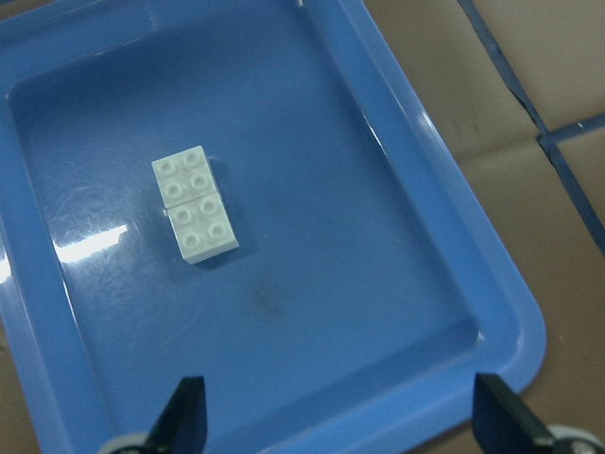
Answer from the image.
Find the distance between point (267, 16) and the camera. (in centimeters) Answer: 32.0 centimeters
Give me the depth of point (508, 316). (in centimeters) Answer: 23.9 centimeters
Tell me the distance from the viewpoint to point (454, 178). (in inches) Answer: 10.1 inches
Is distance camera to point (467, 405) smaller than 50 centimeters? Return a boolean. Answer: true
